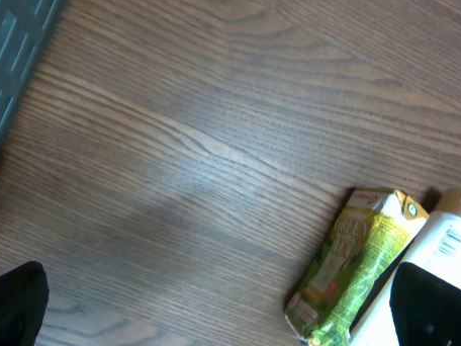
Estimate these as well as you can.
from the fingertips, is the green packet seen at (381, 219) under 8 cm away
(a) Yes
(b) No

b

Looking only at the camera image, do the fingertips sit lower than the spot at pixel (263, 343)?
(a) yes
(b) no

b

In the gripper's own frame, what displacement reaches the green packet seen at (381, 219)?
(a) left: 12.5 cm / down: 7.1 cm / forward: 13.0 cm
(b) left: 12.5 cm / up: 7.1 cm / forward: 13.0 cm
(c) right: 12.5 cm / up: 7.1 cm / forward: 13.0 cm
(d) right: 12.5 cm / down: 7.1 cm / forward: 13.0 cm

d

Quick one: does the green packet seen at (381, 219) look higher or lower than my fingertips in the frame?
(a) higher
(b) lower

a

